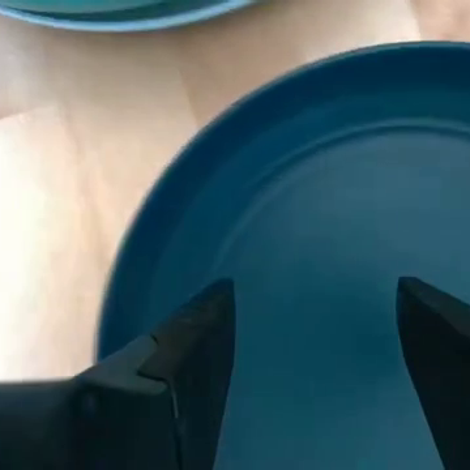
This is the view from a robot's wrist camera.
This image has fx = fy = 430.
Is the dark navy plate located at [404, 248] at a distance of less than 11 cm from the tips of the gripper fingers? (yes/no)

yes

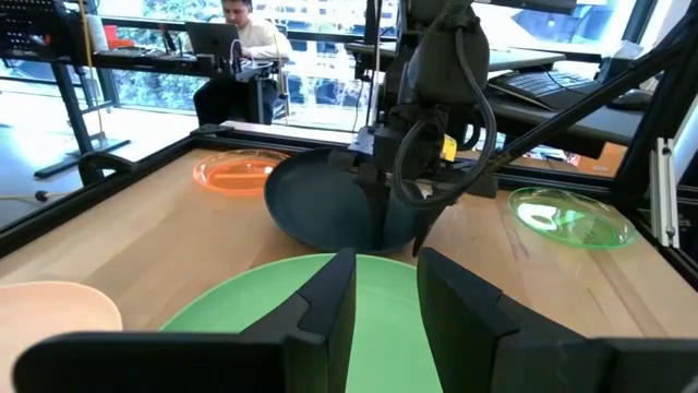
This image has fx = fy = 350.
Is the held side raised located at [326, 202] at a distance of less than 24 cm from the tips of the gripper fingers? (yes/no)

no

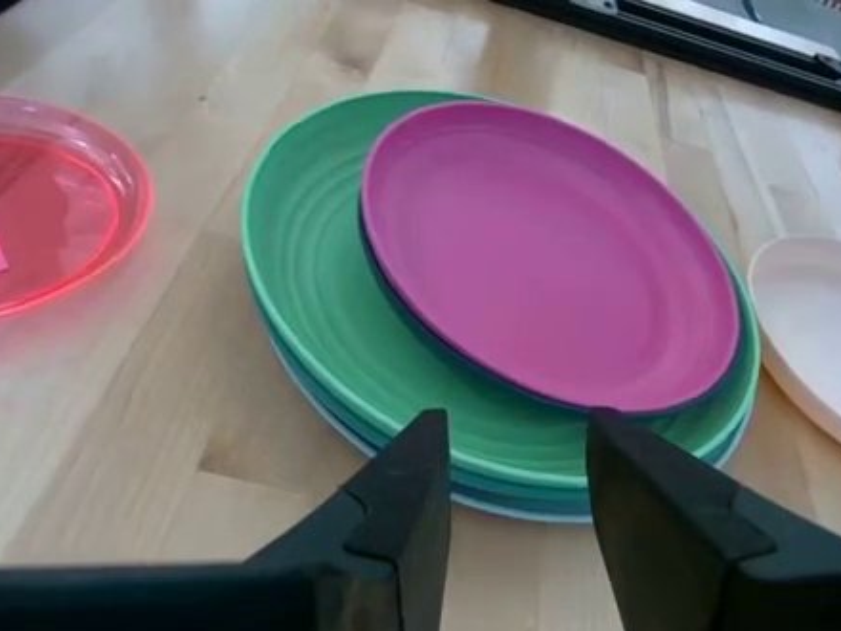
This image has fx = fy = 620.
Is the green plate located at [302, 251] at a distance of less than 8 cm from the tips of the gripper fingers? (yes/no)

no

